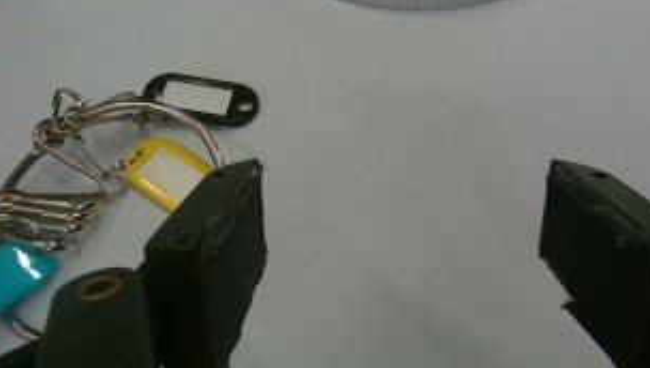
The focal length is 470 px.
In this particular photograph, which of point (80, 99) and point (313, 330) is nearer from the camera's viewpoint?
point (313, 330)

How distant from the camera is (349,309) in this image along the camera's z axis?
15.3 cm

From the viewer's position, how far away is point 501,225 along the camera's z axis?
16.2cm

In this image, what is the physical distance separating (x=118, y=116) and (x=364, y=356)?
13.2 centimetres

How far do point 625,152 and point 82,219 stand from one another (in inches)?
8.01

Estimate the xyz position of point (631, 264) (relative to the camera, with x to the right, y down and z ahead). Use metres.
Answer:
(0.048, 0.012, 0.068)

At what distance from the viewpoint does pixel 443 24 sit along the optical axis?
215 millimetres

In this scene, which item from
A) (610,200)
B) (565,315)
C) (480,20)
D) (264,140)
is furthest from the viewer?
(480,20)

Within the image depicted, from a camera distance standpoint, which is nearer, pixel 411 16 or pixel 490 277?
pixel 490 277

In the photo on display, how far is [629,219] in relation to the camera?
7.2 cm

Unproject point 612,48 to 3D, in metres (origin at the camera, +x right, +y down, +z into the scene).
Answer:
(0.130, -0.061, 0.197)

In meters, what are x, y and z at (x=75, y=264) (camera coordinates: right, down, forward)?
(-0.087, 0.028, 0.173)

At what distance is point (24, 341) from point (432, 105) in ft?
0.553

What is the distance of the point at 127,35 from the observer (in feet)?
0.765

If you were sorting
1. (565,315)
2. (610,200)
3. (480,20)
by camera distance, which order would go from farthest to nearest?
1. (480,20)
2. (565,315)
3. (610,200)

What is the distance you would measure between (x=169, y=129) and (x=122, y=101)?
21 mm

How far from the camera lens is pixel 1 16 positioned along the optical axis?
0.250 m

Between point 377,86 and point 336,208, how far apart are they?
0.201 ft

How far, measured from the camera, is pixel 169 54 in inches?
8.79

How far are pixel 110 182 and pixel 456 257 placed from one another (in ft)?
0.437

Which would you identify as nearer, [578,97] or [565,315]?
[565,315]

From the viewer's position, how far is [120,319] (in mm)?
57

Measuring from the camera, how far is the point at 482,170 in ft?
0.570
